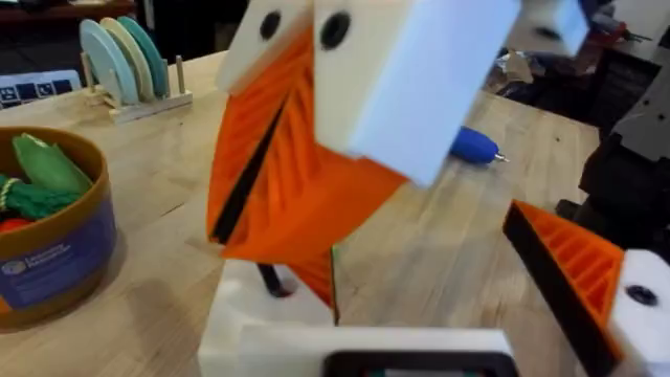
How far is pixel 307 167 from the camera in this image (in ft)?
0.365

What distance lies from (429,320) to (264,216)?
274mm

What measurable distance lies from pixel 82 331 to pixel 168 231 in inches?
4.65

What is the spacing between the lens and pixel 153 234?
377 mm

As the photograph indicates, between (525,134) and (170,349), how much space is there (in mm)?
700

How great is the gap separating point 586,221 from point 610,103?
4.909 feet

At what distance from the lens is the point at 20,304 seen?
0.262 metres

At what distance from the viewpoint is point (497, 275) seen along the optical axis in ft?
1.336

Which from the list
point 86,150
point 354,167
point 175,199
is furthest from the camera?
point 175,199

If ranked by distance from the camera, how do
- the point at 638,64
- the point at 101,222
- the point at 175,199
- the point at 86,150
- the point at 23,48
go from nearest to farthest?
the point at 101,222 → the point at 86,150 → the point at 175,199 → the point at 23,48 → the point at 638,64

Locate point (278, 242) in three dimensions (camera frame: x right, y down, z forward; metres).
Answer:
(-0.016, 0.015, 0.117)

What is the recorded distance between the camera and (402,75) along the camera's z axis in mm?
90

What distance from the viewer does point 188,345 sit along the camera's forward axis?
0.292m

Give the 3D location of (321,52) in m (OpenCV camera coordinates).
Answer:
(-0.003, -0.038, 0.103)

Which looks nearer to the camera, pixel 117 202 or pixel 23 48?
pixel 117 202

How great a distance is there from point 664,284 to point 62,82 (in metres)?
1.665

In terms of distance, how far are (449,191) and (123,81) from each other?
46.2 centimetres

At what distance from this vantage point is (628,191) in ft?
1.170

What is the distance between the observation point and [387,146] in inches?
3.75

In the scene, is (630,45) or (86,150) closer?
(86,150)

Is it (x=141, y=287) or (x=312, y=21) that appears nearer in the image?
(x=312, y=21)

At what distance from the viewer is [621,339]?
0.260 ft

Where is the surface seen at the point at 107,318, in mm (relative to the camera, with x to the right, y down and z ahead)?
(-176, 99, 299)
